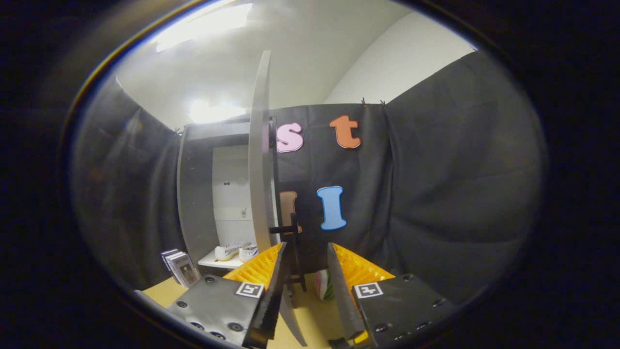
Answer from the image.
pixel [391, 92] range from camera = 886 millimeters
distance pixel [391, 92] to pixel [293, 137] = 820 millimeters
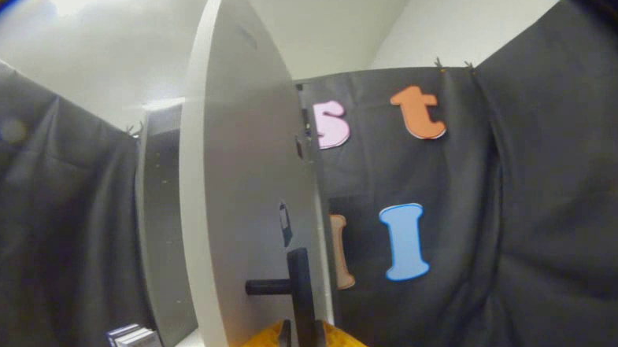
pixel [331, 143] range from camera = 973 millimeters
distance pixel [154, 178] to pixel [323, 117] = 700 millimeters
